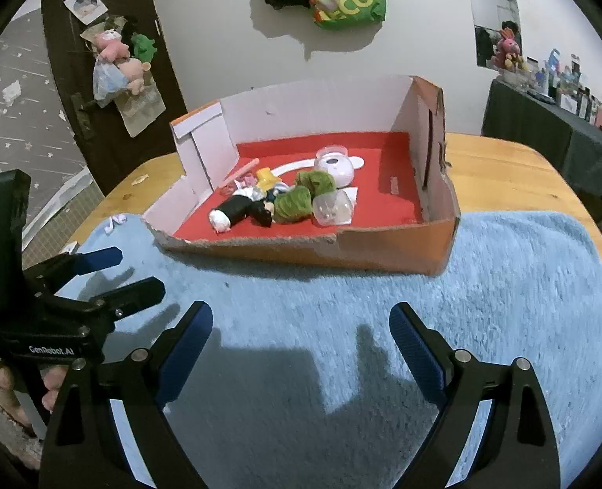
Prompt: From the camera, how far is the point at (x=112, y=272)? Answer in centimeters.
Response: 23.9 cm.

Prompt: Ranking the box at (x=379, y=254) and the point at (x=468, y=154) by distance from the camera, which comes out farther?
Response: My answer is the point at (x=468, y=154).

Prompt: I need to know which of the point at (x=161, y=159) and the point at (x=432, y=108) is farther from the camera.
Response: The point at (x=161, y=159) is further.

Prompt: I want the one farther from the camera, the point at (x=165, y=133) or the point at (x=107, y=322).
Response: Farther: the point at (x=165, y=133)

Prompt: Is the separation between the point at (x=372, y=239) and the camera under 6.8 cm?
Response: No

Prompt: Tell me how far it is between the point at (x=112, y=272) and the box at (x=379, y=254). Answer in centimeters.
Response: Approximately 30.4 cm.

